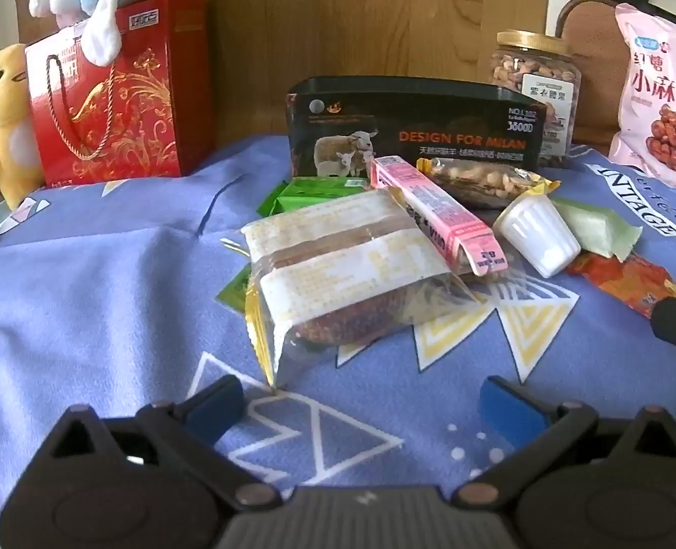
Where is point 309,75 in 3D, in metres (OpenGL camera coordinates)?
(-0.038, 0.243, -0.414)

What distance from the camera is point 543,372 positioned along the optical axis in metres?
0.147

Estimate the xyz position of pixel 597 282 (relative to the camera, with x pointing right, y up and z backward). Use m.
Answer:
(0.150, -0.003, -0.181)

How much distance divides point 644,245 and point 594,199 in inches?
3.44

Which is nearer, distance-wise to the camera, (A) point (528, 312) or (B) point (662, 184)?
(A) point (528, 312)

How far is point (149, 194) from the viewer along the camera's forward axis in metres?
0.309

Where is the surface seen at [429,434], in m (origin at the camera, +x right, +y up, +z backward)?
(0.034, -0.060, -0.130)

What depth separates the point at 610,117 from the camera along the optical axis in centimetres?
38.3

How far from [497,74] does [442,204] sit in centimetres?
26.5

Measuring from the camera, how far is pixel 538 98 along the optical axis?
0.321 meters

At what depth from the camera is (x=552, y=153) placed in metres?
0.353

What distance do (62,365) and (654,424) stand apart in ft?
0.810

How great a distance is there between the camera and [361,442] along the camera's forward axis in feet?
0.423

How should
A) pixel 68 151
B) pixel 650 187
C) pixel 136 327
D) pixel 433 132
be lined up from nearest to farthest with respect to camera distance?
pixel 136 327 → pixel 433 132 → pixel 650 187 → pixel 68 151

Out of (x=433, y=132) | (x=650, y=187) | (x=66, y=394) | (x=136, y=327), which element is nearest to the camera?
(x=66, y=394)

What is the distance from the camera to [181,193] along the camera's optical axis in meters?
0.304

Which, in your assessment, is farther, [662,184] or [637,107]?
[637,107]

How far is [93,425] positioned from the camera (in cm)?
7.3

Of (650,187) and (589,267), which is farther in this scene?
(650,187)

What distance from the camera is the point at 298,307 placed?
0.151 metres

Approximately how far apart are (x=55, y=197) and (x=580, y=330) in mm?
481

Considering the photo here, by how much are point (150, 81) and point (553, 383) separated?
0.397 m

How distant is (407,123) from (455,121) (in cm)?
3.6
